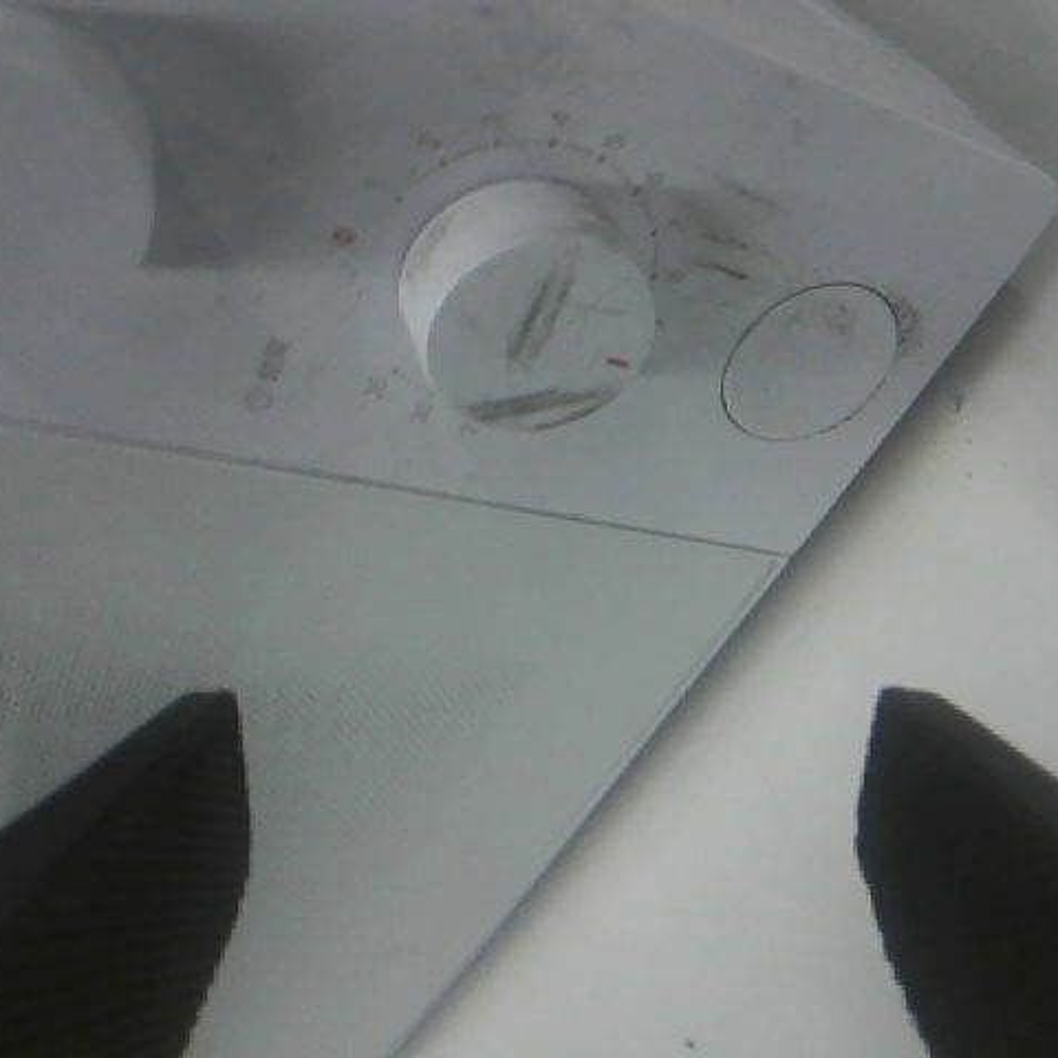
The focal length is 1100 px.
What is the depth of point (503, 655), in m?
0.238
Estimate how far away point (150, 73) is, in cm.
14.0
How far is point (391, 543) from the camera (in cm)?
20.7
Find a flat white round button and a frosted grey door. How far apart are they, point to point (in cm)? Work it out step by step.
Flat white round button: at (814, 364), depth ≈ 20.4 cm
Frosted grey door: at (177, 574), depth ≈ 19.8 cm
Difference across the image ≈ 12.2 cm
Depth difference = 20.4 - 19.8 = 0.6 cm
Total distance = sqrt(difference across the image^2 + depth difference^2) = sqrt(12.2^2 + 0.6^2) = 12.2 cm
